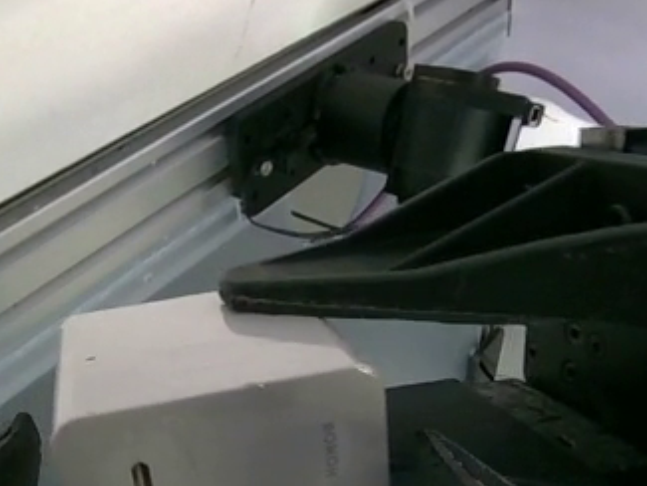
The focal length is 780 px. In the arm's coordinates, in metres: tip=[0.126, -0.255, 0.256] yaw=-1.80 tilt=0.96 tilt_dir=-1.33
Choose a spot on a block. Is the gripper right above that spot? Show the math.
Block: pixel (215, 443)
Going straight down, the gripper lands at: (221, 440)
Offset right in the image ≈ -0.015 m
Offset up in the image ≈ 0.013 m
Image right, in the arm's axes = (cos(yaw), sin(yaw)) = (cos(-1.80), sin(-1.80)) = (-0.227, -0.974)
Image up, in the arm's axes = (-sin(yaw), cos(yaw)) = (0.974, -0.227)
Move = offset right × image right + offset up × image up = -0.015 × (-0.227, -0.974) + 0.013 × (0.974, -0.227) = (0.016, 0.012) m
Target = tip + move = (0.126, -0.255) + (0.016, 0.012) = (0.142, -0.243) m
Distance to move = √(0.016² + 0.012²) = 0.02000 m
Lined up (within 0.02 m)? 0.02000 ≥ 0.02, so no
